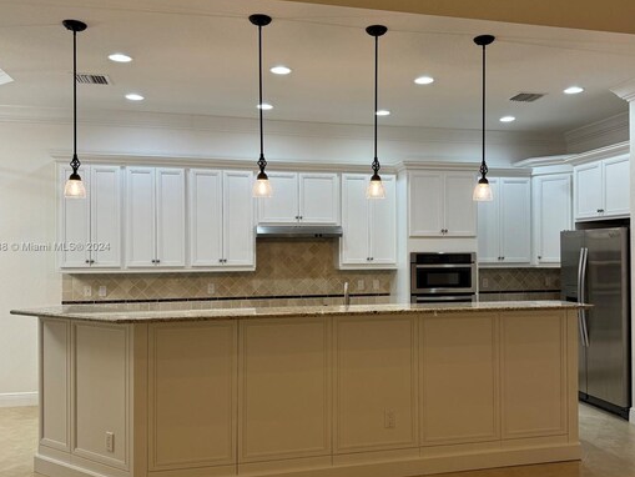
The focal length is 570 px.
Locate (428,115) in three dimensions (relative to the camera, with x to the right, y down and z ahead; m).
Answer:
(1.23, -1.36, 6.27)

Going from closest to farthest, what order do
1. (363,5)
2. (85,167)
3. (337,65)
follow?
(363,5) < (337,65) < (85,167)

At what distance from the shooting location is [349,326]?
3.78m

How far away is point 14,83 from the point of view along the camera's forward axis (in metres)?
5.22

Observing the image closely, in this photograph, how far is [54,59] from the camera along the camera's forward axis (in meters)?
4.56

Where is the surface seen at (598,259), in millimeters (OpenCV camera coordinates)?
(2678, 196, 5281)

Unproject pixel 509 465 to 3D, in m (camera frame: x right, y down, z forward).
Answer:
(1.36, 1.60, 3.92)

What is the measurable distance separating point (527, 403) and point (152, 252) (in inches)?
153

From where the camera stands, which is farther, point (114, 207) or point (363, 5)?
point (114, 207)

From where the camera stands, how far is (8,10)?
11.9ft

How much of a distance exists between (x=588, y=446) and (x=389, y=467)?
1697 millimetres

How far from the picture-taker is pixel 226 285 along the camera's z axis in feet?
21.0

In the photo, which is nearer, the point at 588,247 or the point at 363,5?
the point at 363,5

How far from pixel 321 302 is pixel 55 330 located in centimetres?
318

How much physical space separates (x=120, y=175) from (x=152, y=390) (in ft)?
9.95

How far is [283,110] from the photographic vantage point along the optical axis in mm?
6106

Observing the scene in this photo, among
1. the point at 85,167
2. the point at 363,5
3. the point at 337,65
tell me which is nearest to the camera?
the point at 363,5

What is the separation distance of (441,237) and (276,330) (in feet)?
10.3

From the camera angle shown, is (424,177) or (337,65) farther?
(424,177)

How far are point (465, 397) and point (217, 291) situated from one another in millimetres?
3307

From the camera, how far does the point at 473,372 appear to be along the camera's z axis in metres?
3.93

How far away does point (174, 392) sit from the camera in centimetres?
356

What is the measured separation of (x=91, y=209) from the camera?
19.2 feet
